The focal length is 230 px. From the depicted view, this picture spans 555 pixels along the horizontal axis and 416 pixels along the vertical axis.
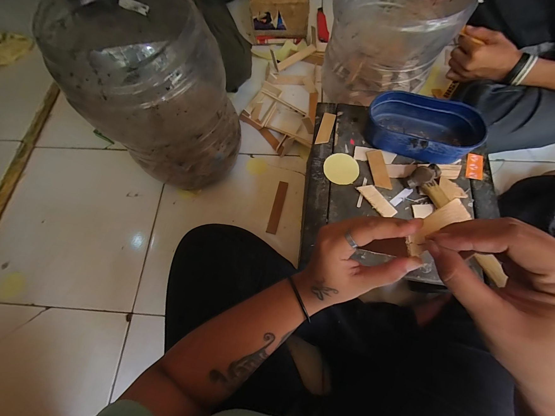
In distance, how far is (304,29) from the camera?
26.95 inches

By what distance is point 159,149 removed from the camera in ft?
1.307

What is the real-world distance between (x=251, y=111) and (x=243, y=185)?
0.716ft

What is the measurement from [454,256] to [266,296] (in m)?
0.183

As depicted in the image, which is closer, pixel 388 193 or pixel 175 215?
pixel 388 193

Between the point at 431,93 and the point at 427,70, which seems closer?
the point at 427,70

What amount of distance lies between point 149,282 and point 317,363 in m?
0.392

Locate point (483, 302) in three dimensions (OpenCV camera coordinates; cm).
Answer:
(12.7, 5.8, 14.4)

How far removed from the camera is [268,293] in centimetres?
26.6

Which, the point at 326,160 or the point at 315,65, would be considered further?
the point at 315,65

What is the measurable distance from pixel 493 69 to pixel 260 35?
0.605 meters

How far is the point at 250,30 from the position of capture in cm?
76.7

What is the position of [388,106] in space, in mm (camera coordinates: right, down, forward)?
(179, -163, 377)

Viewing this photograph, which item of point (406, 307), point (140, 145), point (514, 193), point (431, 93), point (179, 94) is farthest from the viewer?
point (431, 93)

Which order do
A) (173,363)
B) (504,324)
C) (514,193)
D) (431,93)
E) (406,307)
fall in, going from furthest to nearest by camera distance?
(431,93) → (514,193) → (406,307) → (173,363) → (504,324)

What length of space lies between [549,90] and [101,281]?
1.064 metres

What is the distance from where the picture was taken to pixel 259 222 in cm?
55.0

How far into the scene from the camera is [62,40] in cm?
36.5

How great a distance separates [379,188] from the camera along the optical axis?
0.353m

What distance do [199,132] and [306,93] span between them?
1.318ft

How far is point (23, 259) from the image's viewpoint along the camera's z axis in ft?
1.730

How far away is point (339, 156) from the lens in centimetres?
37.2

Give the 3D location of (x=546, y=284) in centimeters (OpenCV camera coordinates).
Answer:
(14.6, 4.2, 12.7)
